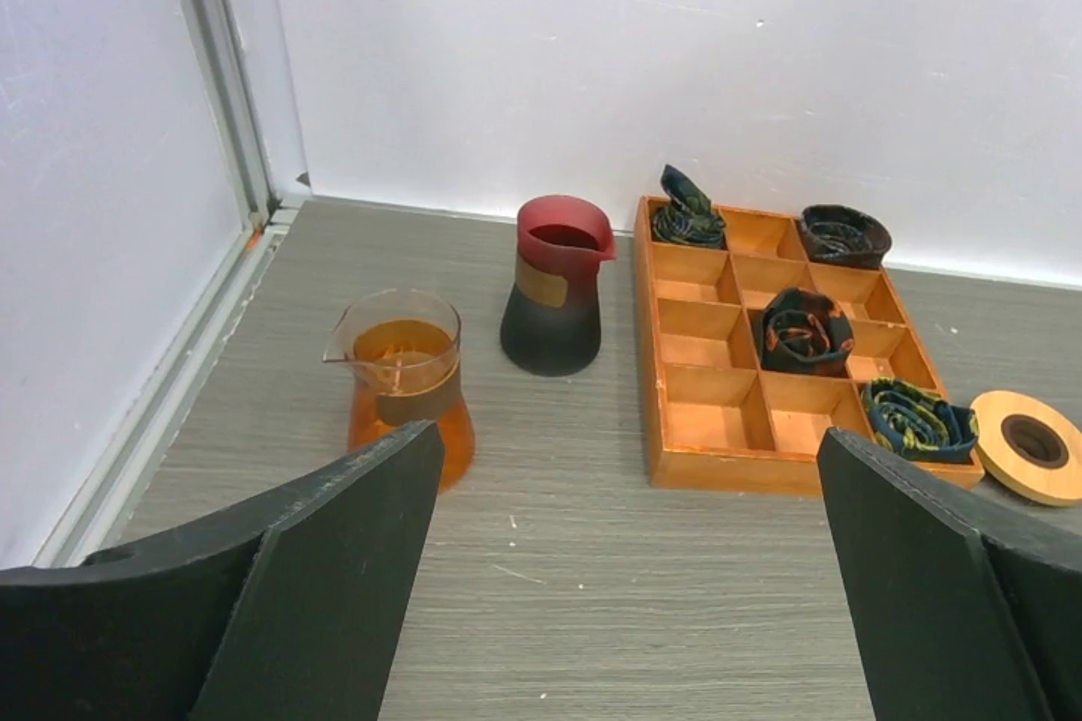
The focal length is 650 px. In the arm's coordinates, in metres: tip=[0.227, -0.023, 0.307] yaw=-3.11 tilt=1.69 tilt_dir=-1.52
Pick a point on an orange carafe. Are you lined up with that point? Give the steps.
Orange carafe: at (395, 334)
Spot straight below the gripper: below the image
Offset right in the image ≈ -0.127 m
Offset up in the image ≈ 0.232 m
Image right, in the arm's axes = (cos(yaw), sin(yaw)) = (cos(-3.11), sin(-3.11)) = (-1.000, -0.032)
Image up, in the arm's axes = (-sin(yaw), cos(yaw)) = (0.032, -1.000)
Move = offset right · image right + offset up · image up = -0.127 · (-1.000, -0.032) + 0.232 · (0.032, -1.000) = (0.134, -0.228) m
New position = tip + move = (0.227, -0.023) + (0.134, -0.228) = (0.361, -0.251) m
Distance to move = √(0.134² + (-0.228)²) = 0.264 m
Lined up (within 0.02 m)? 0.264 ≥ 0.02, so no
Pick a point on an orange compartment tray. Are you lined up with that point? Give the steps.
Orange compartment tray: at (741, 419)
Spot straight below the gripper: below the image
Offset right in the image ≈ 0.144 m
Offset up in the image ≈ 0.282 m
Image right, in the arm's axes = (cos(yaw), sin(yaw)) = (cos(-3.11), sin(-3.11)) = (-1.000, -0.032)
Image up, in the arm's axes = (-sin(yaw), cos(yaw)) = (0.032, -1.000)
Move = offset right · image right + offset up · image up = 0.144 · (-1.000, -0.032) + 0.282 · (0.032, -1.000) = (-0.135, -0.287) m
New position = tip + move = (0.227, -0.023) + (-0.135, -0.287) = (0.092, -0.310) m
Distance to move = √((-0.135)² + (-0.287)²) = 0.317 m
Lined up (within 0.02 m)? 0.317 ≥ 0.02, so no
